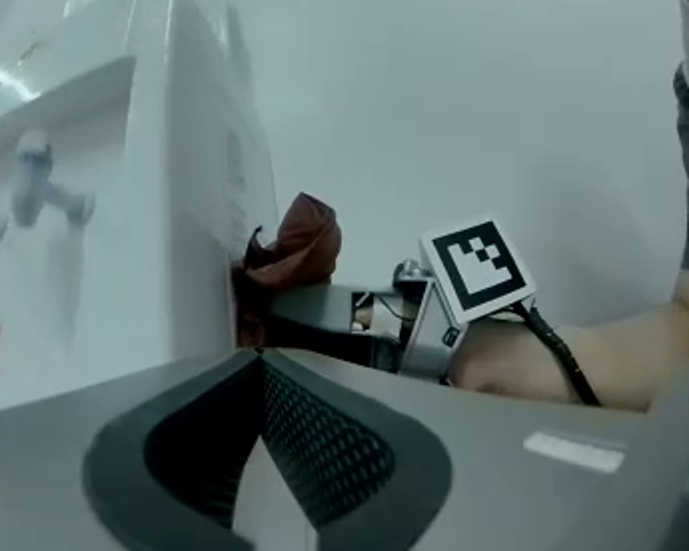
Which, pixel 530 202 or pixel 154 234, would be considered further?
pixel 530 202

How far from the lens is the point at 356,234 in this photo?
39.2 centimetres

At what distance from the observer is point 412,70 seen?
39.5 cm

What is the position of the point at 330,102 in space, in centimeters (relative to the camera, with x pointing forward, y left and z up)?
(40.3, 1.1, 25.4)

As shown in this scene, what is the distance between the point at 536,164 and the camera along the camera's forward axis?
376mm

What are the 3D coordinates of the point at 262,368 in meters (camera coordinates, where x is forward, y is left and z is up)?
(0.103, 0.027, -0.033)

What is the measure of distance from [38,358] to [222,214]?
6.50 inches

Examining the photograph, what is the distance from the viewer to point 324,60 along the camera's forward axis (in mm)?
407

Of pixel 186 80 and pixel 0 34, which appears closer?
pixel 186 80

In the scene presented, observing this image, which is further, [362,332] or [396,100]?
[396,100]

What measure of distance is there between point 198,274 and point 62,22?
9.68 inches

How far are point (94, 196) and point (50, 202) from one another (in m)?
0.029

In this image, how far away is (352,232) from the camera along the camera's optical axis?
15.42 inches

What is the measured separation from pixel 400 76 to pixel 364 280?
30.3 cm

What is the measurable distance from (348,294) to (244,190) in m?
0.129

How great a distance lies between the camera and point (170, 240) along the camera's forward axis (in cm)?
11.6

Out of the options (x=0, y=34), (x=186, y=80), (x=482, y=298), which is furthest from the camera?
(x=0, y=34)

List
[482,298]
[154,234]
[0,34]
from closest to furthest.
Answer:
[154,234]
[482,298]
[0,34]

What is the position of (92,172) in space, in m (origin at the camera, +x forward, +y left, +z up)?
(0.144, 0.163, 0.062)

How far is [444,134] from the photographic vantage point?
388 mm

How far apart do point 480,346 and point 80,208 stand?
11.06 inches

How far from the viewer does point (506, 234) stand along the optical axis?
0.220m

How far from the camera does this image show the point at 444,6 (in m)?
0.394
